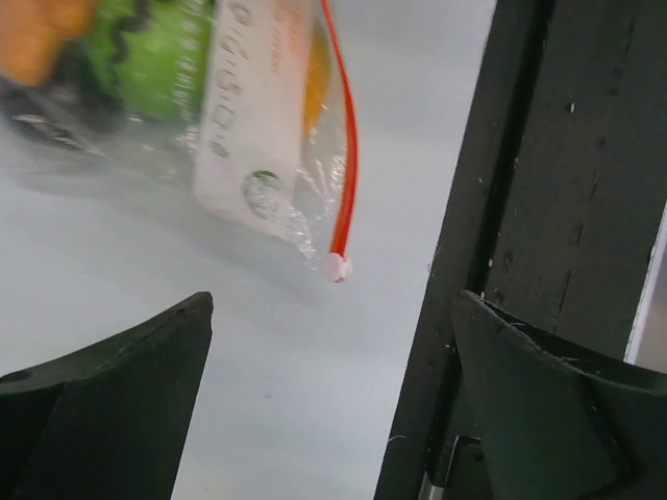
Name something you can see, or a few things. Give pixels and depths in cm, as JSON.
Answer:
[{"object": "zipper", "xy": [346, 135], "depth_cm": 30.0}, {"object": "rail", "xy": [542, 156], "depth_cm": 30.2}]

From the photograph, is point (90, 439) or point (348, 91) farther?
point (348, 91)

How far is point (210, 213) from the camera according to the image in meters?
0.295

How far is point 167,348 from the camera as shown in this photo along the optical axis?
0.108 meters

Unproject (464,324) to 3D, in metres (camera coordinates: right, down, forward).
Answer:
(0.043, 0.026, 0.134)

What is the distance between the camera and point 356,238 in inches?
11.88

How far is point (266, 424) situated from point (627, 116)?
0.355 metres

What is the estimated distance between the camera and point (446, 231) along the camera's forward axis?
0.306 metres

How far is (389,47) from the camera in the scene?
30.1 centimetres

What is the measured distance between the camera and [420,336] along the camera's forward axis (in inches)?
12.09

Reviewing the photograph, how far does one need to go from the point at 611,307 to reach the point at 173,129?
351mm

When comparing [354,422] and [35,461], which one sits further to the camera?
[354,422]

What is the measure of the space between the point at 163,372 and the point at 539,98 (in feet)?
1.028

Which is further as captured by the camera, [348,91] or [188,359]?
[348,91]

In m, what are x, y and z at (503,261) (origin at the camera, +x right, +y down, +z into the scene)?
(0.127, 0.011, 0.303)

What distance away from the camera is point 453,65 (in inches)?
11.96

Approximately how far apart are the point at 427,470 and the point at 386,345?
0.105 metres

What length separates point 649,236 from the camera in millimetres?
303
